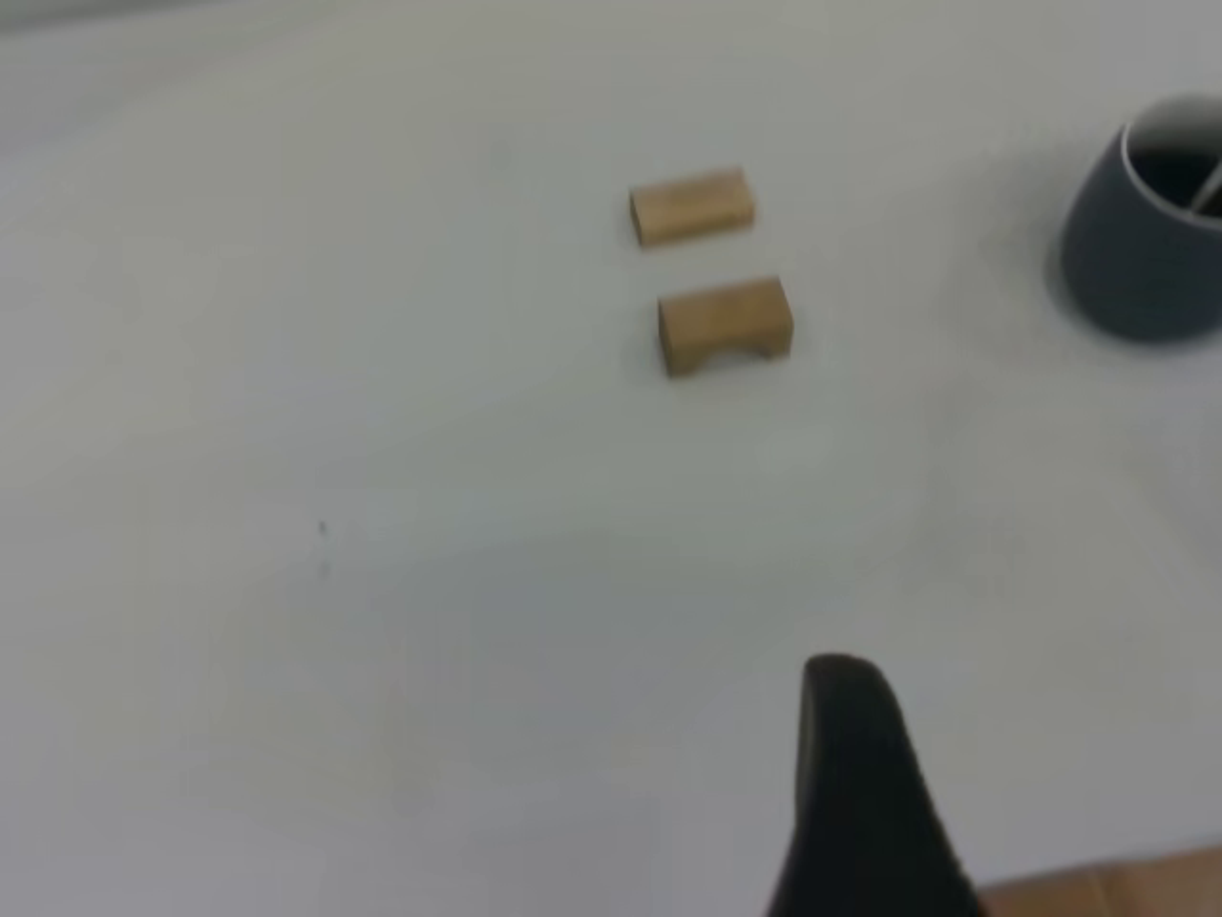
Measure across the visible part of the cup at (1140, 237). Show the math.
Real span ≈ 10.7 cm
Endpoints: (1140, 115), (1140, 342)
Span in pixels = 342 - 115 = 227 px
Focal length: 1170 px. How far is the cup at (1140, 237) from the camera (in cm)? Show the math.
Depth = focal length · real span / span in pixels = 1170 · 10.7 / 227 = 55.1 cm
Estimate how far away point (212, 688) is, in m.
0.509
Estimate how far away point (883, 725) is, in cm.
10.8
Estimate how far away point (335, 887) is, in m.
0.466
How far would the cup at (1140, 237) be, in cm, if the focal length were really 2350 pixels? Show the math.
Depth = focal length · real span / span in pixels = 2350 · 10.7 / 227 = 110.8 cm
